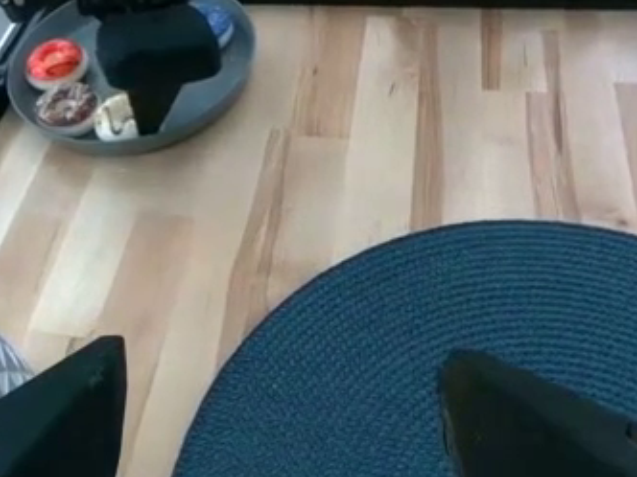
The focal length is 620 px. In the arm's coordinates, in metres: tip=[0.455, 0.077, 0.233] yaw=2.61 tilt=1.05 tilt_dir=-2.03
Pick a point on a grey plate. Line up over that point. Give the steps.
Grey plate: pixel (208, 98)
Going straight down, the gripper lands: below the image
Gap right in the image ~ -0.050 m
Gap up in the image ~ 0.333 m
Image right, in the arm's axes = (cos(yaw), sin(yaw)) = (cos(2.61), sin(2.61)) = (-0.862, 0.507)
Image up, in the arm's axes = (-sin(yaw), cos(yaw)) = (-0.507, -0.862)
Move = gap right * image right + gap up * image up = -0.050 * (-0.862, 0.507) + 0.333 * (-0.507, -0.862) = (-0.126, -0.312) m
New position = tip + move = (0.455, 0.077) + (-0.126, -0.312) = (0.329, -0.235) m
Distance to move = sqrt((-0.126)**2 + (-0.312)**2) = 0.336 m
Lined up before moving (within 0.02 m)? 0.336 >= 0.02, so no
